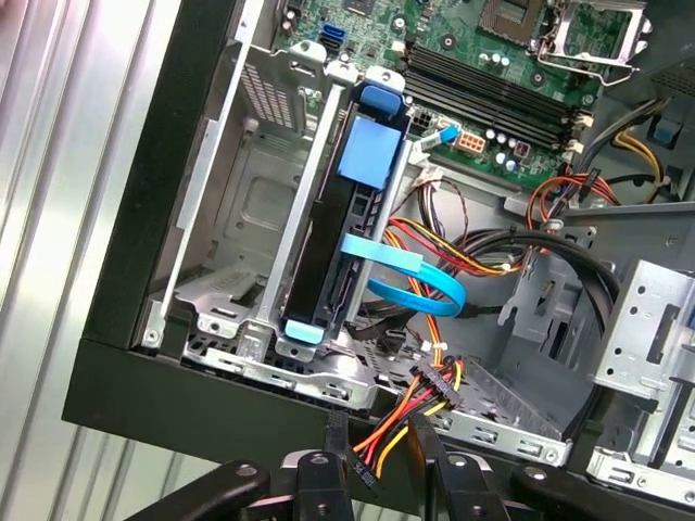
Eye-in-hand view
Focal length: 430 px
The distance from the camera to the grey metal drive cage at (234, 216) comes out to 0.33 m.
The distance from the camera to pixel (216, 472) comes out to 0.10 m.
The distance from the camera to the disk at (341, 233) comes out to 0.19 m.
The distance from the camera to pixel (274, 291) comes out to 0.19 m.
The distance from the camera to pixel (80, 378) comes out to 0.17 m.
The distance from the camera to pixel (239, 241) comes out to 0.33 m.
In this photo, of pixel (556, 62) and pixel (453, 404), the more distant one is pixel (556, 62).
